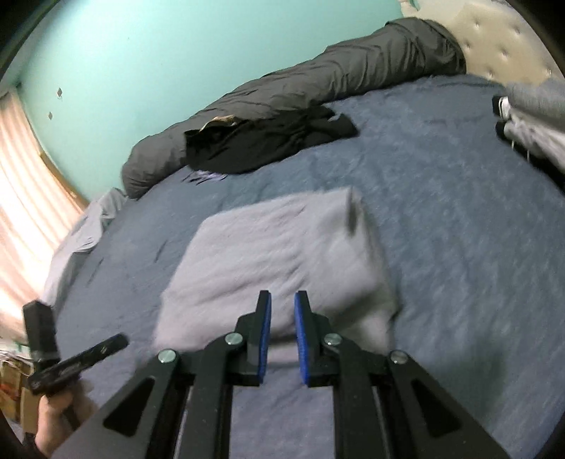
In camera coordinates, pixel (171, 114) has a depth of 38.0 in.
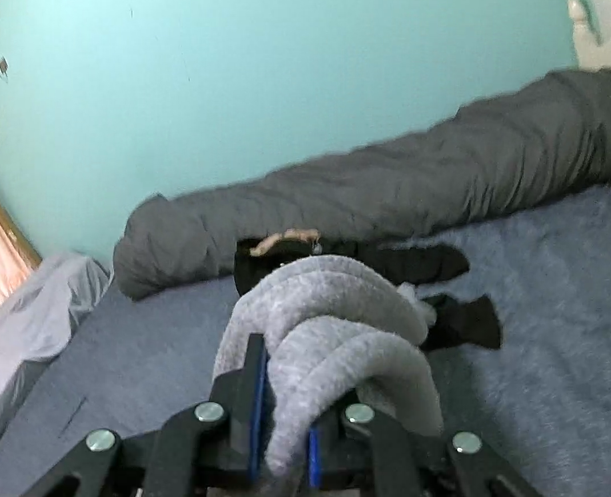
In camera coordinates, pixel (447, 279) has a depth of 28.3 in.
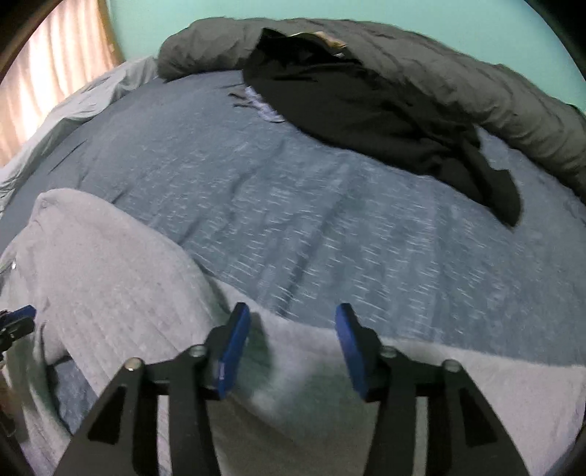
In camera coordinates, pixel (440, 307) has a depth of 5.8 in.
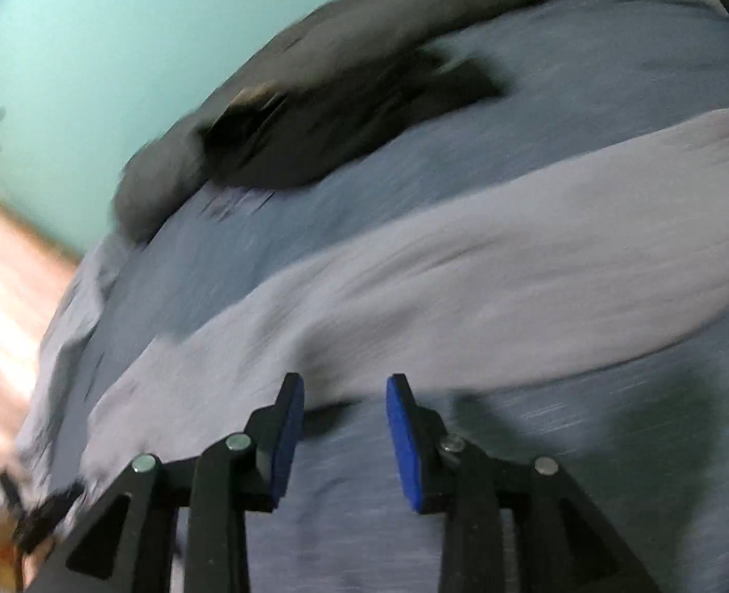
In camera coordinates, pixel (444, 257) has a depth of 6.9 in.
